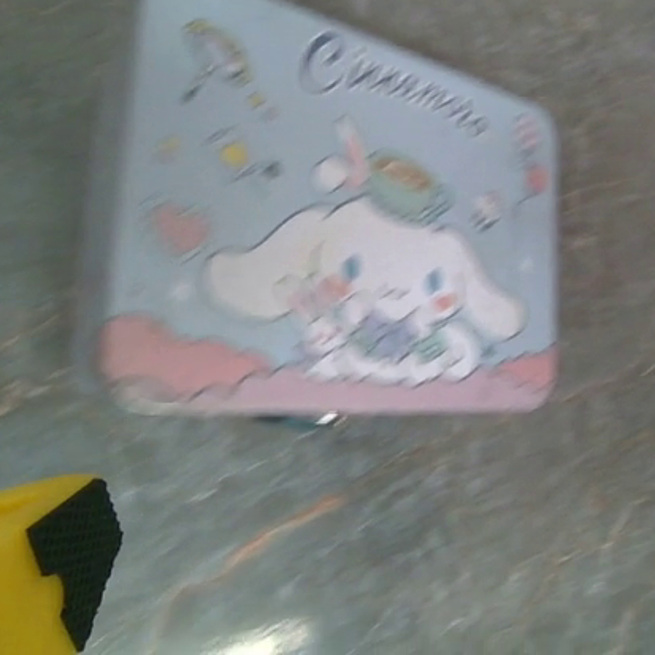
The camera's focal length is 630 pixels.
the tin at pixel 344,197 broader than 5.6 cm
Return a boolean. Answer "missing" if you can't see it. True
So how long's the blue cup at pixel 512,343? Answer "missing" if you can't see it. missing
